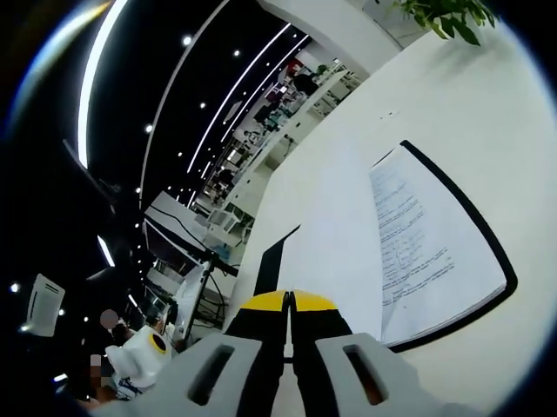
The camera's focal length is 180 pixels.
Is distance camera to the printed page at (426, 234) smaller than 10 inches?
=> yep
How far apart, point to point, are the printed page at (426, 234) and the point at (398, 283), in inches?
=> 2.5
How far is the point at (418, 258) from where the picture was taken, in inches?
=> 6.2
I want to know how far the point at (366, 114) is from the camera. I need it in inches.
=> 19.6
